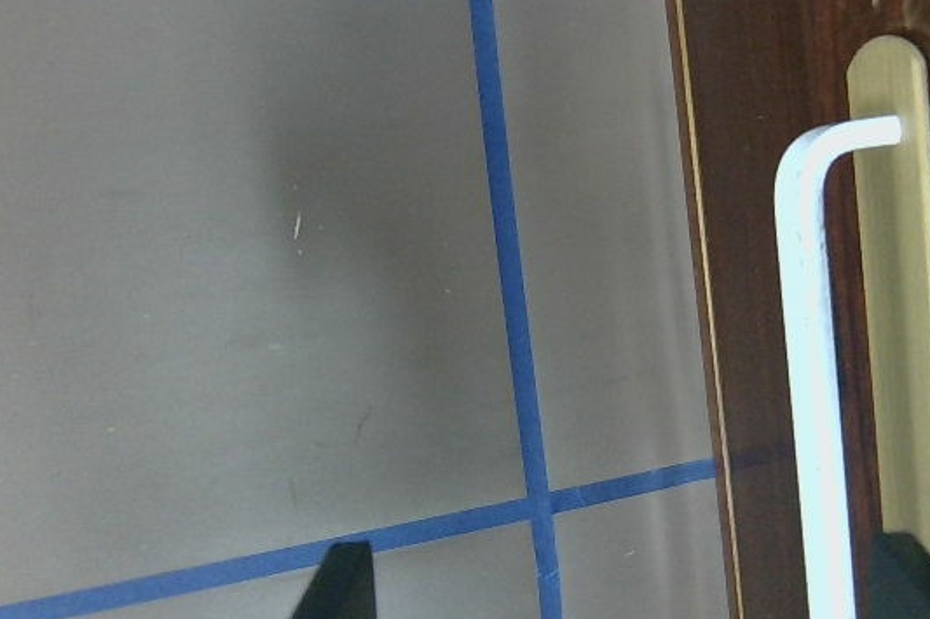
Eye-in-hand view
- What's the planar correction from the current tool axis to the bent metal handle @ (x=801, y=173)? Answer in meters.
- The sideways and vertical offset from the gripper's axis to the bent metal handle @ (x=801, y=173) is 0.05 m right and 0.08 m up.
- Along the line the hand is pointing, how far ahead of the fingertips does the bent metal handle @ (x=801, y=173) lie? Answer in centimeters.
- The bent metal handle @ (x=801, y=173) is 6 cm ahead.
